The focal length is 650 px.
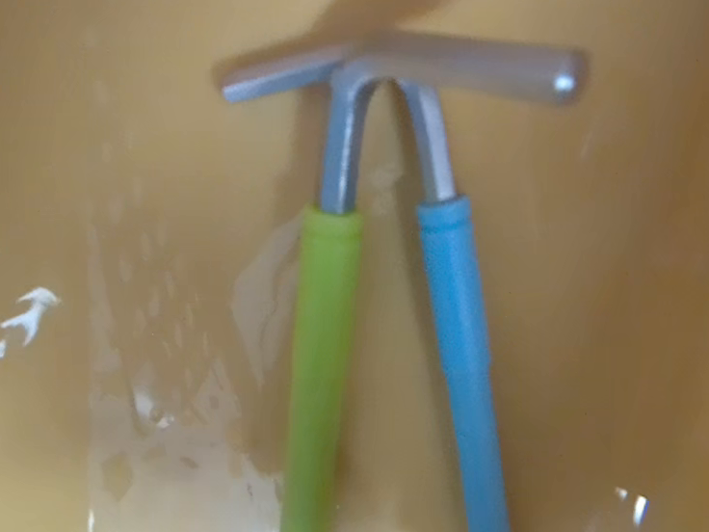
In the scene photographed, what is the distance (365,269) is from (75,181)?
0.156 feet

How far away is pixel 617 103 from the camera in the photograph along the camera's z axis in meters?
0.083

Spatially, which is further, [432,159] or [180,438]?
[180,438]

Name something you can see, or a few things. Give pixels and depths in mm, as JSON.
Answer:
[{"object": "blue-sleeved hex key", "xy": [463, 350], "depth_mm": 93}, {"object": "green-sleeved hex key", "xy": [319, 369], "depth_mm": 98}]

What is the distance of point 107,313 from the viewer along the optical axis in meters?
0.105

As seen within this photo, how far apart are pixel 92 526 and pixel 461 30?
105 millimetres

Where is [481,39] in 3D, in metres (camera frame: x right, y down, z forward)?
(0.015, -0.027, 0.083)

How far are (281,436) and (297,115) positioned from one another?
0.049 meters

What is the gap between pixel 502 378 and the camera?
97 millimetres

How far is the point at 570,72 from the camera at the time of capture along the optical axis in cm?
8.1

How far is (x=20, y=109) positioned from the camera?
0.314 feet

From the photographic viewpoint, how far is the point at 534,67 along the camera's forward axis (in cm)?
8.2

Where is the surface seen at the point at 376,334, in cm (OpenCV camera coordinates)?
(0.3, 1.0, 9.8)

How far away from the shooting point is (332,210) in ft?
0.296

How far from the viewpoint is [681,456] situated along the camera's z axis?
0.315ft

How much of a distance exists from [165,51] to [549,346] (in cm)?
6.7
